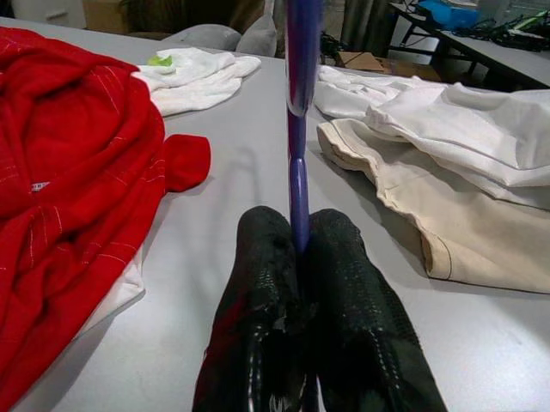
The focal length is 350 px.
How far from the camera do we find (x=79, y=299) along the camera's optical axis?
183mm

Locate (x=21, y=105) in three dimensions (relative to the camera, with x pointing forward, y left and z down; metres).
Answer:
(0.255, 0.185, -0.072)

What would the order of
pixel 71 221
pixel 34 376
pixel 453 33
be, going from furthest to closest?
pixel 453 33 → pixel 71 221 → pixel 34 376

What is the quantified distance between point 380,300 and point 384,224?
244mm

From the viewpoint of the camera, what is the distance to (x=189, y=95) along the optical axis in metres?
0.45

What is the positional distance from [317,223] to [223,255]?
0.17 metres

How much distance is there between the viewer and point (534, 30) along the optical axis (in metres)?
1.18

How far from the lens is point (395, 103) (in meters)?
0.39

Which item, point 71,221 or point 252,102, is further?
point 252,102

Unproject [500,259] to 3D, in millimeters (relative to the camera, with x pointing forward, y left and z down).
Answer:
(259, -166, 41)

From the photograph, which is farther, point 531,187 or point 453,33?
point 453,33

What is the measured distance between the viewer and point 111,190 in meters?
0.25

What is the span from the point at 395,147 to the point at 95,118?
276 millimetres

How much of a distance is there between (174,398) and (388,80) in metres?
0.57

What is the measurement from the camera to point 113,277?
7.95 inches

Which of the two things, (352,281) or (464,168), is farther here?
(464,168)

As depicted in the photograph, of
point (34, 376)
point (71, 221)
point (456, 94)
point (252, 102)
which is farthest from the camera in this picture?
point (252, 102)

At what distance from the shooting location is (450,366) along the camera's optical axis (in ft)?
0.64

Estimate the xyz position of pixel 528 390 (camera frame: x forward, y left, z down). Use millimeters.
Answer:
(191, -136, 100)

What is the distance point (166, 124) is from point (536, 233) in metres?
0.36

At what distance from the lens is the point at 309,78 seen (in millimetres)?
70

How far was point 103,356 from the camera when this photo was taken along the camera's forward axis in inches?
6.92

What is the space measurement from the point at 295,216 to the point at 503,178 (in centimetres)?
26.7
